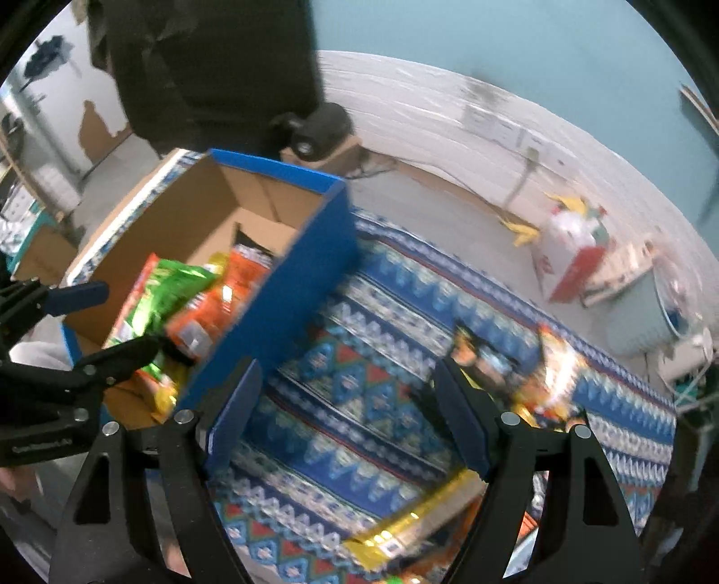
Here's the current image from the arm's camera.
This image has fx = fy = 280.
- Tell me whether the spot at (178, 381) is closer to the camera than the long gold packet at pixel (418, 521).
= no
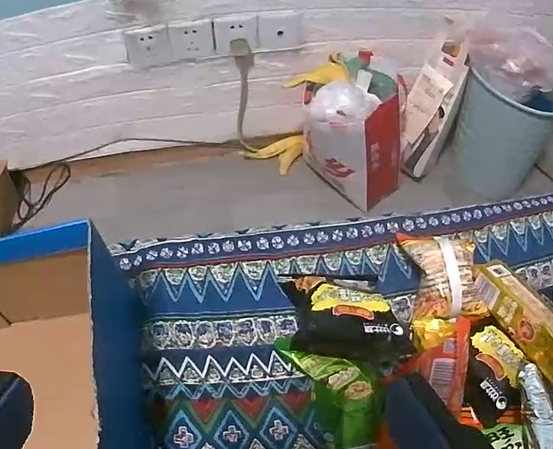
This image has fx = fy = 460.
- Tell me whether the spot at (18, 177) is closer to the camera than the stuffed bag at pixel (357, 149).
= no
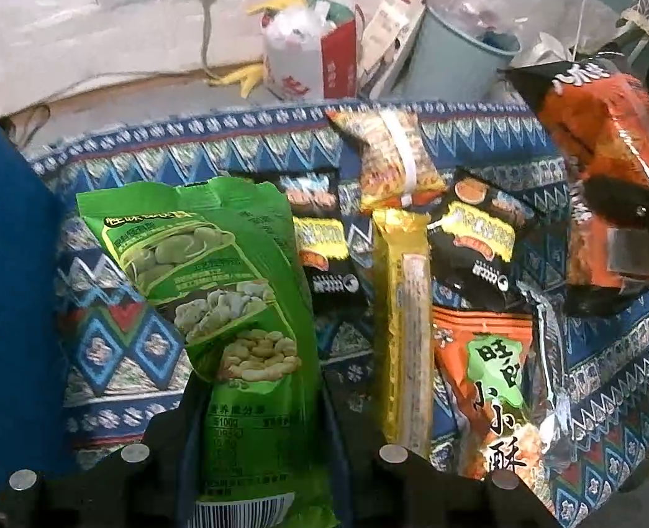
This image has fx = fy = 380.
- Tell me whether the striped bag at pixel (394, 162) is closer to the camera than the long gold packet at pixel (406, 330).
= no
